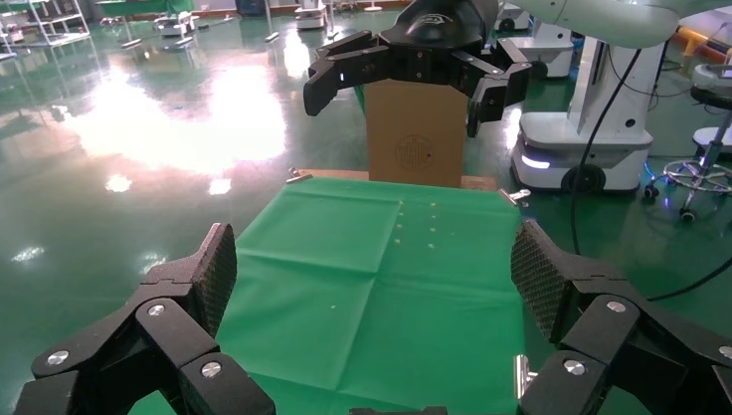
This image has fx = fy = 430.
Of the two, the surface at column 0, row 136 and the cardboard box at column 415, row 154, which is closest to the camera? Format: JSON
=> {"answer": "cardboard box at column 415, row 154"}
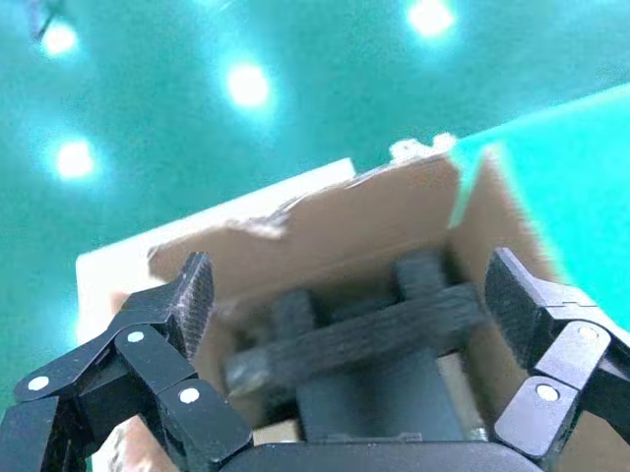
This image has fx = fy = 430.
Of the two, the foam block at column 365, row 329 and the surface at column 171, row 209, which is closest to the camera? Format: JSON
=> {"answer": "foam block at column 365, row 329"}
